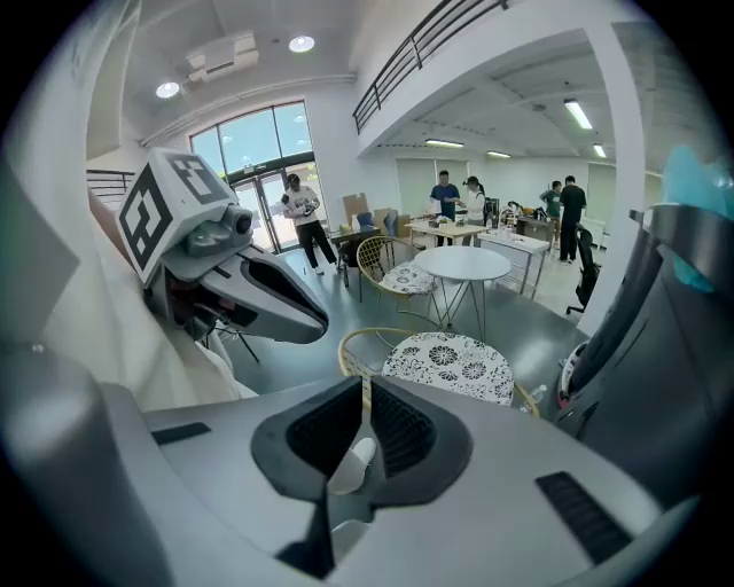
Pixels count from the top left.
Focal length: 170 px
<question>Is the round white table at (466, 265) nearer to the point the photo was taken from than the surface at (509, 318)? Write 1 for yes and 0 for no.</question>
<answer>1</answer>
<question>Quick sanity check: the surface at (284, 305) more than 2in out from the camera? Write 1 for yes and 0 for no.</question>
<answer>1</answer>
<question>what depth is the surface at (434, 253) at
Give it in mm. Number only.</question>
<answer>925</answer>
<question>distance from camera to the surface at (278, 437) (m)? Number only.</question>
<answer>0.045</answer>
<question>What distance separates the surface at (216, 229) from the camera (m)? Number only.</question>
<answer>0.103</answer>
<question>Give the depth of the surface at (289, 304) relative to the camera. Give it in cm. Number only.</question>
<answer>13.0</answer>
